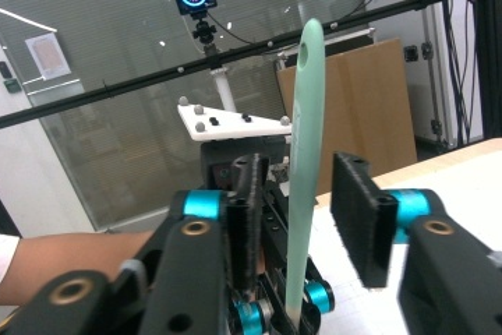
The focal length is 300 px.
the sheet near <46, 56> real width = 20cm
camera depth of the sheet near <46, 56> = 220cm
